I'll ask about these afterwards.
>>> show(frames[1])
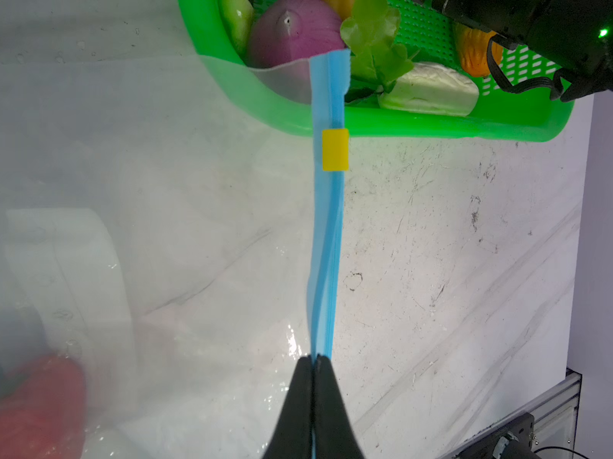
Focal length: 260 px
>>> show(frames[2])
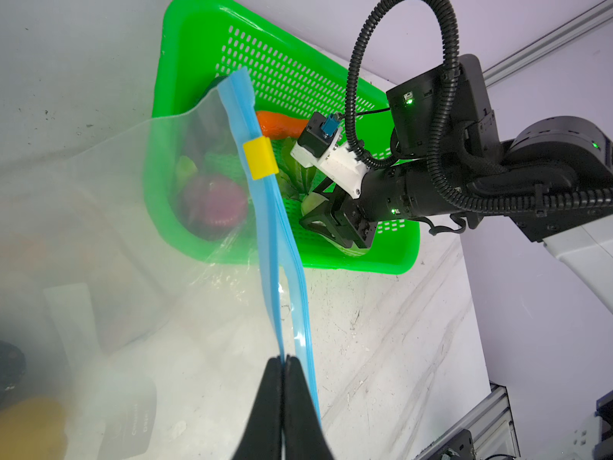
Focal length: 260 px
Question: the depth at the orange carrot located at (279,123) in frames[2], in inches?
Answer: 14.1

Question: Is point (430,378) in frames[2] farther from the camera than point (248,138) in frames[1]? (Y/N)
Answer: Y

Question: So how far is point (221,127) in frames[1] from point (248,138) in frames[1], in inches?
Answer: 0.9

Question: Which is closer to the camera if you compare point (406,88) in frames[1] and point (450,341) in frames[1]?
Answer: point (406,88) in frames[1]

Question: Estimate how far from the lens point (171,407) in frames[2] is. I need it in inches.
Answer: 10.2

